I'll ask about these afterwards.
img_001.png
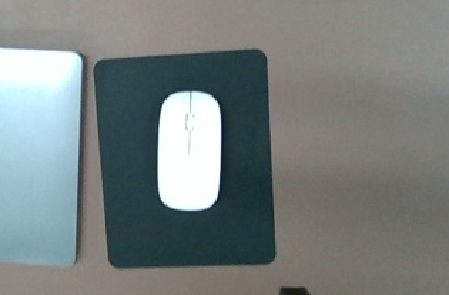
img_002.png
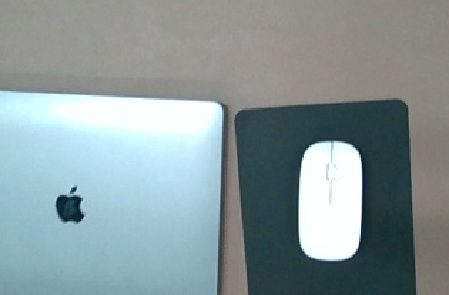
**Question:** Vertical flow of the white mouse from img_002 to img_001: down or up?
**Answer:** up

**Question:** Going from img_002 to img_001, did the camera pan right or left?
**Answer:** right

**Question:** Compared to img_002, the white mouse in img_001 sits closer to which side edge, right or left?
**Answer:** left

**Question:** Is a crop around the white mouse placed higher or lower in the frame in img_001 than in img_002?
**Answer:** higher

